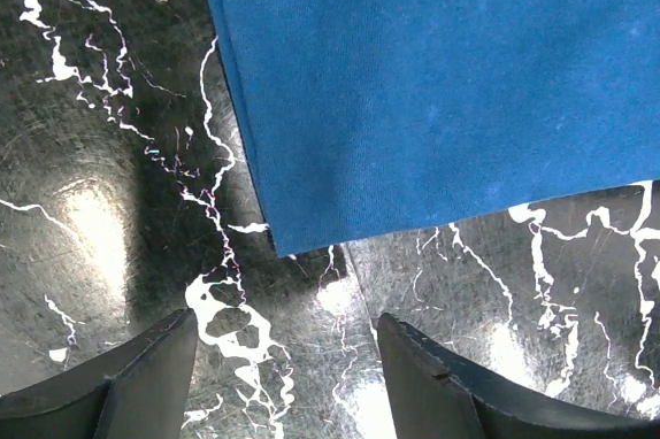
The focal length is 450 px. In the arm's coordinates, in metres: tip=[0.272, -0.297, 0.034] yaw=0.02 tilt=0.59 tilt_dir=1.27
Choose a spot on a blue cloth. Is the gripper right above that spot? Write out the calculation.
Blue cloth: pixel (398, 108)
Going straight down, the gripper lands at: (276, 300)
Error right in the image ~ 0.038 m
Error up in the image ~ 0.070 m
Image right, in the arm's axes = (cos(yaw), sin(yaw)) = (cos(0.02), sin(0.02)) = (1.000, 0.020)
Image up, in the arm's axes = (-sin(yaw), cos(yaw)) = (-0.020, 1.000)
Move = error right * image right + error up * image up = 0.038 * (1.000, 0.020) + 0.070 * (-0.020, 1.000) = (0.037, 0.071) m
Goal = tip + move = (0.272, -0.297) + (0.037, 0.071) = (0.309, -0.226) m
Distance to move = sqrt(0.037**2 + 0.071**2) = 0.080 m
Lined up (within 0.02 m)? 0.080 >= 0.02, so no
